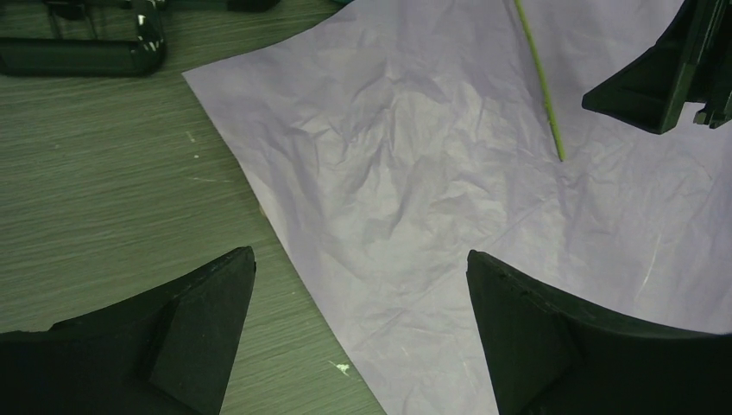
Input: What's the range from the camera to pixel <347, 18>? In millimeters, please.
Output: 341
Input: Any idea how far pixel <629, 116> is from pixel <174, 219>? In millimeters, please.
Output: 393
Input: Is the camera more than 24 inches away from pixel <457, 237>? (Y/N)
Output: N.
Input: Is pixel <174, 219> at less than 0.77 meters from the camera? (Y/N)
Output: Y.
